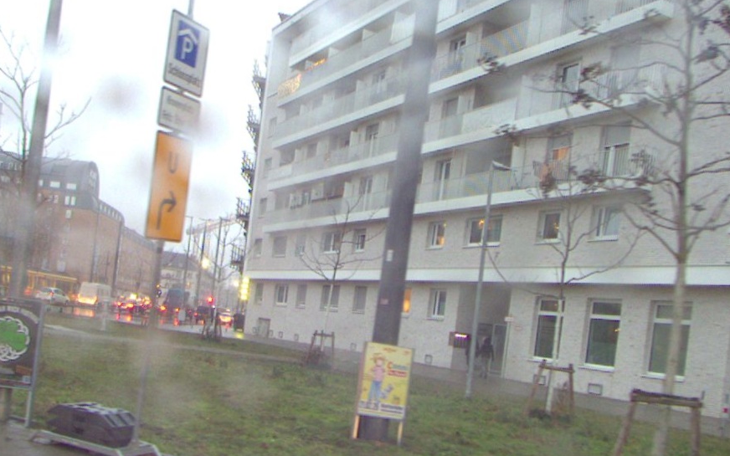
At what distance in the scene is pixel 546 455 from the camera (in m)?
10.8

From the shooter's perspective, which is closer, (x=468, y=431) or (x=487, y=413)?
(x=468, y=431)

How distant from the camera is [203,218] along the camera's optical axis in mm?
7288

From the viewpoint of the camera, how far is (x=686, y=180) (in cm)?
841

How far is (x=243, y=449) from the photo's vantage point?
8416 millimetres

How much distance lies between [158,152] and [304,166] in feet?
147

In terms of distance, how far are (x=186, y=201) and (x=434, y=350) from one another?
1253 inches

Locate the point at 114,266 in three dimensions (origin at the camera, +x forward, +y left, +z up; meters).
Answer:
(7.04, 2.19, -0.32)

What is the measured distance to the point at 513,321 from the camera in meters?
33.4

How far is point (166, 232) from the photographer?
719cm

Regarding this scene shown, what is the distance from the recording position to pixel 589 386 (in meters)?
29.9

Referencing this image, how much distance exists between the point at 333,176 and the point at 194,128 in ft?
135

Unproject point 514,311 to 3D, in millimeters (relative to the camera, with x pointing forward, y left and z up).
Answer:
(34068, -5979, -3289)

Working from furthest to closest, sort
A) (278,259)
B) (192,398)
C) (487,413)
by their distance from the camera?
(278,259)
(487,413)
(192,398)

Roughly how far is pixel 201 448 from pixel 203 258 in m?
2.14

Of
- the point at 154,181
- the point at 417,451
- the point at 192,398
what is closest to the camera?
the point at 154,181

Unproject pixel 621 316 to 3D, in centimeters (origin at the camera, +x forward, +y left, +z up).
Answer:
(2959, -882, -304)

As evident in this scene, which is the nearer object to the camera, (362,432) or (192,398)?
(362,432)

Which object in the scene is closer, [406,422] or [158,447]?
[158,447]

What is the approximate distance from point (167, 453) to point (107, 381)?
5913 millimetres

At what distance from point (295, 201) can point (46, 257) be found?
46169mm

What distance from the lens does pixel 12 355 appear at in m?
8.01

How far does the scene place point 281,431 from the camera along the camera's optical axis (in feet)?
34.2
